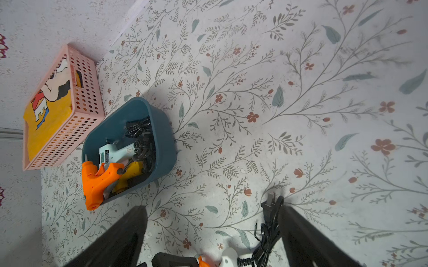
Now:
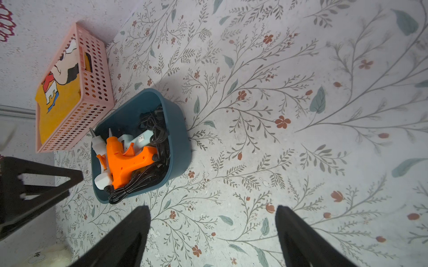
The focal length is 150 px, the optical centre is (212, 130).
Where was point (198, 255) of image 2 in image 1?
[188, 247]
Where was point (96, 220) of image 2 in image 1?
[86, 232]
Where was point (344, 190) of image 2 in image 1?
[303, 167]
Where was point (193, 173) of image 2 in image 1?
[181, 171]
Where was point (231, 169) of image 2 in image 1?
[214, 163]
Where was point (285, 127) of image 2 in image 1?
[254, 121]
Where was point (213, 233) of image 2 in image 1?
[201, 224]
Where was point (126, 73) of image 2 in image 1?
[116, 87]
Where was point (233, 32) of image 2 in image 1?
[209, 47]
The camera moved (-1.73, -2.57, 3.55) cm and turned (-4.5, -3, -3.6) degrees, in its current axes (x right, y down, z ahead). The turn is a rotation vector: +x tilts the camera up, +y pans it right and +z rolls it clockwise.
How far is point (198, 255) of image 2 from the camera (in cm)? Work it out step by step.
Same point in image 1: (188, 247)
Lens distortion: small, but non-square pixels can throw off triangulation
Depth by eye: about 26.6 cm
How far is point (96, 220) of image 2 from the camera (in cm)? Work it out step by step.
Same point in image 1: (86, 232)
Lens distortion: small, but non-square pixels can throw off triangulation
Depth by eye: about 43.6 cm
